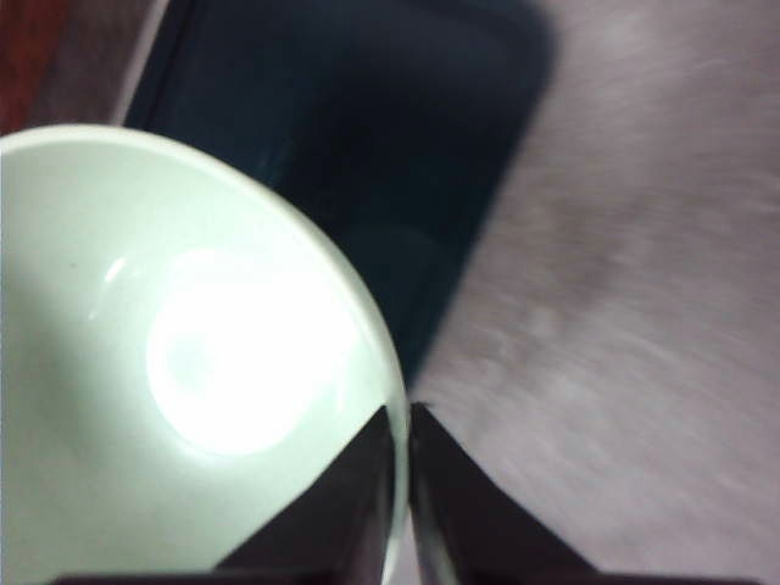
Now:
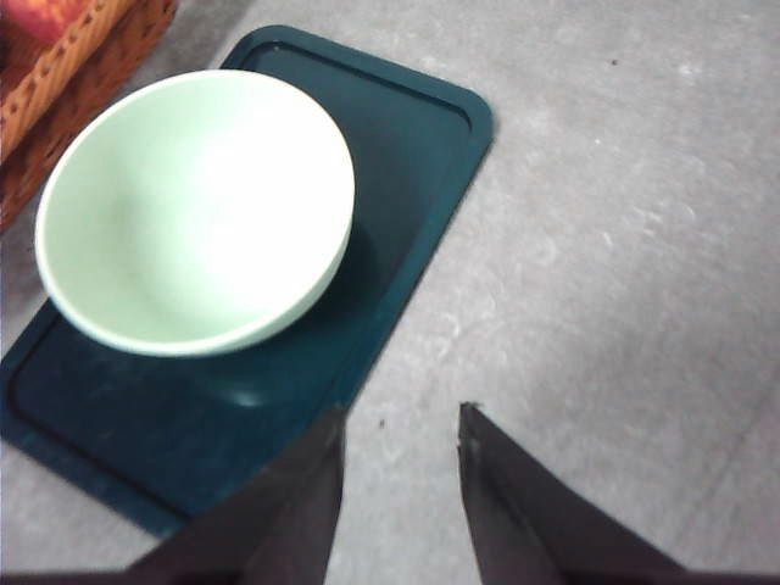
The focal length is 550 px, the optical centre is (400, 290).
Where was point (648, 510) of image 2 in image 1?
[724, 564]
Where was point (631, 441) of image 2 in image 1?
[715, 490]
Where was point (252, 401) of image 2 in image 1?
hidden
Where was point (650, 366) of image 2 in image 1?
[751, 399]
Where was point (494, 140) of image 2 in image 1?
[555, 69]
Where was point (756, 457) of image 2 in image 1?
out of view
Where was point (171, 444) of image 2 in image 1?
hidden
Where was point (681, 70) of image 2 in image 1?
out of view
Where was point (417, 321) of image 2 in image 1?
[452, 339]
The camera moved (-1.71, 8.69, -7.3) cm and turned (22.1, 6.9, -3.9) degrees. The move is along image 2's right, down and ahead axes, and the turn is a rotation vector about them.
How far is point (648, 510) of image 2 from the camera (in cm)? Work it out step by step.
Match in image 1: (724, 564)
Lens distortion: small
Corrected for the turn = (724, 564) rotated by (-22.1, -6.9, 3.9) degrees = (700, 904)
Shift in y = 904 − 510 = 394 px
Pixels from centre = 904 − 290 = 614 px
Depth = (focal length × move down − pixels from centre × move ahead) ÷ shift = (550 × 8.69 − 614 × (-7.3)) ÷ 394 = (4779.5 − (-4482.2)) ÷ 394 = 9261.7 ÷ 394 = 23.5 cm
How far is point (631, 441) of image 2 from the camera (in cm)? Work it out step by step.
Match in image 1: (715, 490)
Lens distortion: small
Corrected for the turn = (715, 490) rotated by (-22.1, -6.9, 3.9) degrees = (676, 786)
Shift in y = 786 − 441 = 345 px
Pixels from centre = 786 − 290 = 496 px
Depth = (focal length × move down − pixels from centre × move ahead) ÷ shift = (550 × 8.69 − 496 × (-7.3)) ÷ 345 = (4779.5 − (-3620.8)) ÷ 345 = 8400.3 ÷ 345 = 24.3 cm
